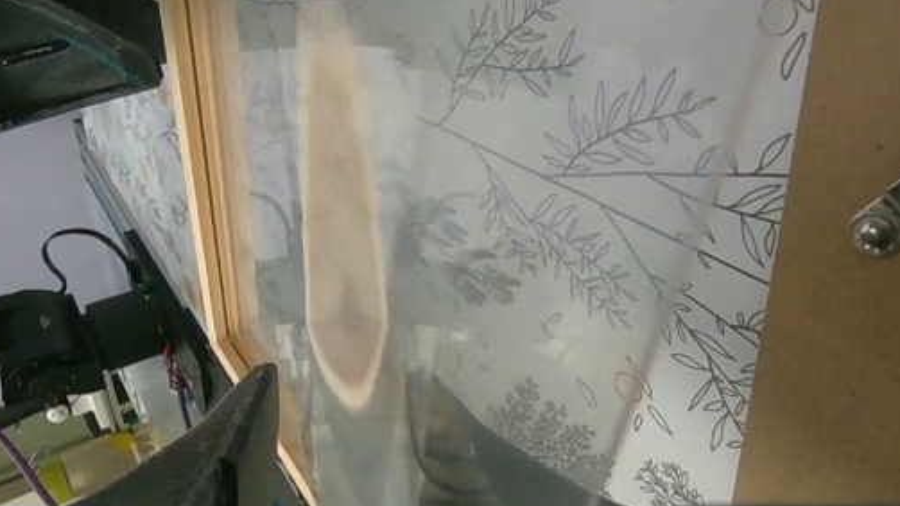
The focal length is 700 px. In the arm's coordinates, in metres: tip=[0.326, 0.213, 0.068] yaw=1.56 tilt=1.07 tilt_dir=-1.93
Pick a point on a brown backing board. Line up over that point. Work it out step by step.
Brown backing board: pixel (838, 426)
Spot straight below the gripper: (548, 301)
Error right in the picture ≈ 0.069 m
Error up in the picture ≈ 0.016 m, after correcting for the viewing angle (in raw pixels, the point is below the landing spot)
Picture right, in the arm's axes = (cos(yaw), sin(yaw)) = (cos(1.56), sin(1.56)) = (0.011, 1.000)
Picture up, in the arm's axes = (-sin(yaw), cos(yaw)) = (-1.000, 0.011)
Move = error right · picture right + error up · picture up = 0.069 · (0.011, 1.000) + 0.016 · (-1.000, 0.011) = (-0.015, 0.069) m
New position = tip + move = (0.326, 0.213) + (-0.015, 0.069) = (0.311, 0.282) m
Distance to move = √((-0.015)² + 0.069²) = 0.071 m
Lined up already (within 0.02 m)? 0.071 ≥ 0.02, so no
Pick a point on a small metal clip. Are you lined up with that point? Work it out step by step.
Small metal clip: pixel (893, 219)
Spot straight below the gripper: (548, 301)
Error right in the picture ≈ 0.063 m
Error up in the picture ≈ 0.052 m
Picture right, in the arm's axes = (cos(yaw), sin(yaw)) = (cos(1.56), sin(1.56)) = (0.011, 1.000)
Picture up, in the arm's axes = (-sin(yaw), cos(yaw)) = (-1.000, 0.011)
Move = error right · picture right + error up · picture up = 0.063 · (0.011, 1.000) + 0.052 · (-1.000, 0.011) = (-0.051, 0.064) m
New position = tip + move = (0.326, 0.213) + (-0.051, 0.064) = (0.275, 0.277) m
Distance to move = √((-0.051)² + 0.064²) = 0.082 m
Lined up (within 0.02 m)? 0.082 ≥ 0.02, so no
